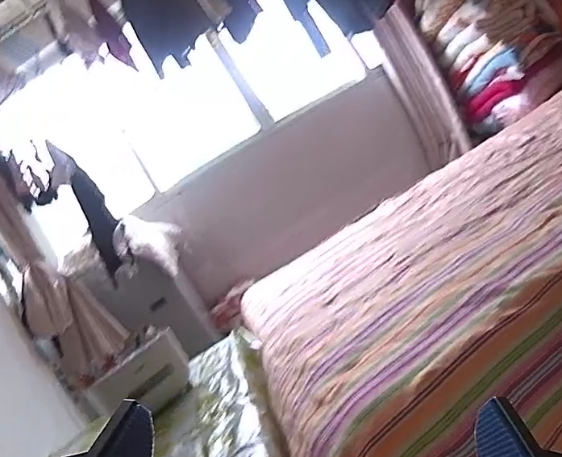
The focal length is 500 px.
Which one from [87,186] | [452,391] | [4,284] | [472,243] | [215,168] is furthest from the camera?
[215,168]

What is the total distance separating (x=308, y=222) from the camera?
9.740 feet

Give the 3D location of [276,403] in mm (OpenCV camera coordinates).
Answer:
(-8, 250, 683)

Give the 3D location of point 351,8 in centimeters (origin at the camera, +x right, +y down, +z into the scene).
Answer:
(37.3, -122.6, 254.3)

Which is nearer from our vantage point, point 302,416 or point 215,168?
point 302,416

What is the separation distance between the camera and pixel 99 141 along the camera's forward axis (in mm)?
2860

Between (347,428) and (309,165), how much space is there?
263.7cm

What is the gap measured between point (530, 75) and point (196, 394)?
2.275 m

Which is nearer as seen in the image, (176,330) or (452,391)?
(452,391)

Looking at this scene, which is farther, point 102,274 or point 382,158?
point 382,158

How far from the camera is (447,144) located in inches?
114.43

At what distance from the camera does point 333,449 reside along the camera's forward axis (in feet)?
1.372

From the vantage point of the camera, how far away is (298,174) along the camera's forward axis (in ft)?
9.800

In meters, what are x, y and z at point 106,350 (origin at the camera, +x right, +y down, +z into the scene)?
(-0.732, 0.491, 1.925)

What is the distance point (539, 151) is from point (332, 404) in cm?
87.8

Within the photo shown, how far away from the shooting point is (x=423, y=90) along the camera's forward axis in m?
2.894

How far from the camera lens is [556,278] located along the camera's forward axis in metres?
0.437

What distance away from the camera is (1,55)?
2227mm

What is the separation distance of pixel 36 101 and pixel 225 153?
48.57 inches

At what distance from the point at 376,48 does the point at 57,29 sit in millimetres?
1922

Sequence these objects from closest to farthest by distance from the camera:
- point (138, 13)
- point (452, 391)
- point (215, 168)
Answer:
point (452, 391) < point (138, 13) < point (215, 168)

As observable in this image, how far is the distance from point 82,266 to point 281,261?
47.13 inches

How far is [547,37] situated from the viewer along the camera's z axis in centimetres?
224.7
